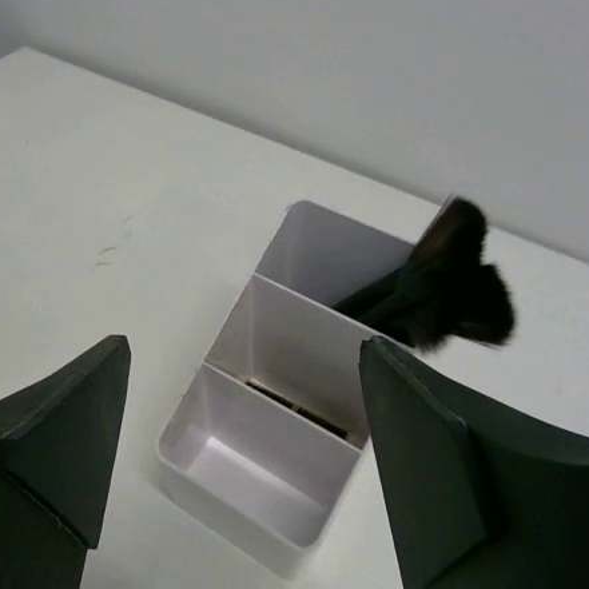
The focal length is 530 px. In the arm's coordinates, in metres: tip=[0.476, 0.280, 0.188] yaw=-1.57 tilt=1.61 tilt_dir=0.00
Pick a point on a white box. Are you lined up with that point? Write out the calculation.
White box: pixel (258, 462)
Spot straight below the gripper: (244, 525)
Gap right in the picture ~ 0.008 m
Gap up in the picture ~ 0.053 m
Picture right, in the arm's axes = (cos(yaw), sin(yaw)) = (cos(-1.57), sin(-1.57)) = (0.001, -1.000)
Picture up, in the arm's axes = (-sin(yaw), cos(yaw)) = (1.000, 0.001)
Move = gap right * picture right + gap up * picture up = 0.008 * (0.001, -1.000) + 0.053 * (1.000, 0.001) = (0.053, -0.008) m
New position = tip + move = (0.476, 0.280) + (0.053, -0.008) = (0.529, 0.272) m
Length of the move = sqrt(0.053**2 + (-0.008)**2) = 0.054 m
Lined up (within 0.02 m)? 0.054 >= 0.02, so no
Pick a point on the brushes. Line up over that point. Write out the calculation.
Brushes: pixel (445, 282)
Spot straight below the gripper: (244, 525)
Gap right in the picture ~ 0.087 m
Gap up in the picture ~ 0.068 m
Picture right, in the arm's axes = (cos(yaw), sin(yaw)) = (cos(-1.57), sin(-1.57)) = (0.001, -1.000)
Picture up, in the arm's axes = (-sin(yaw), cos(yaw)) = (1.000, 0.001)
Move = gap right * picture right + gap up * picture up = 0.087 * (0.001, -1.000) + 0.068 * (1.000, 0.001) = (0.068, -0.087) m
New position = tip + move = (0.476, 0.280) + (0.068, -0.087) = (0.544, 0.193) m
Length of the move = sqrt(0.068**2 + (-0.087)**2) = 0.110 m
Lined up to begin with (within 0.02 m)? 0.110 >= 0.02, so no
